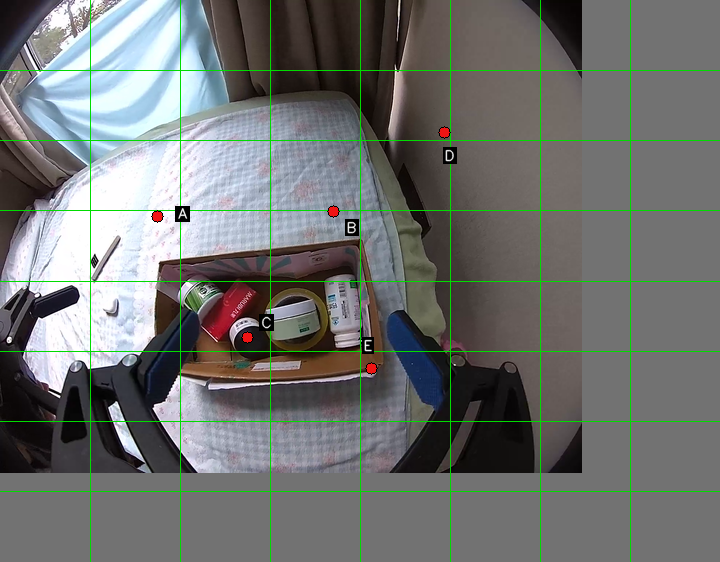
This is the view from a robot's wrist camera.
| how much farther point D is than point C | 9.4cm |
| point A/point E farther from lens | point A |
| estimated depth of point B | 41.6cm |
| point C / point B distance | 27.0cm |
